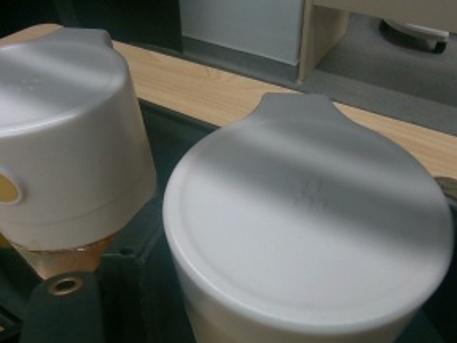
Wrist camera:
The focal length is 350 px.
The white lid @ (306, 212) lies at roughly seven centimetres from the camera.
The white lid @ (306, 212) is roughly six centimetres across.
